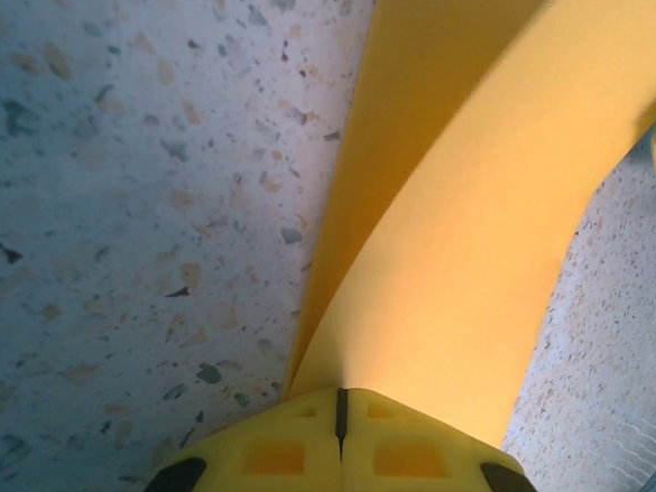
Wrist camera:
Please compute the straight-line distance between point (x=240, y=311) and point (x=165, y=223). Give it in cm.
2.0
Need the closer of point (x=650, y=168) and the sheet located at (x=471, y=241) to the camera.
sheet located at (x=471, y=241)
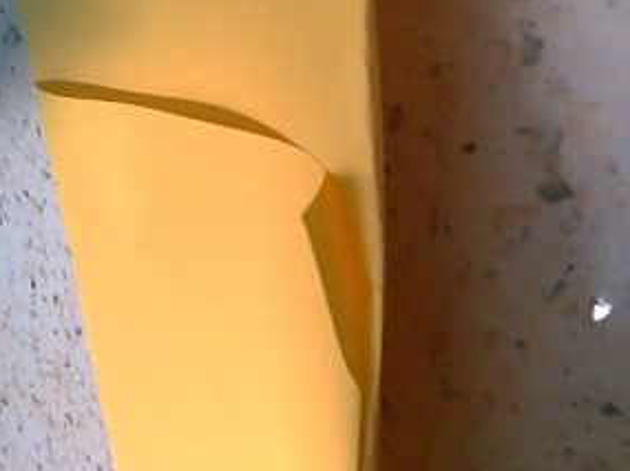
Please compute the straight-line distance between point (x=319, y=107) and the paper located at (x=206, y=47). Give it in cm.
2.0
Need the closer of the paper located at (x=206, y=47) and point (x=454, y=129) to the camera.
point (x=454, y=129)
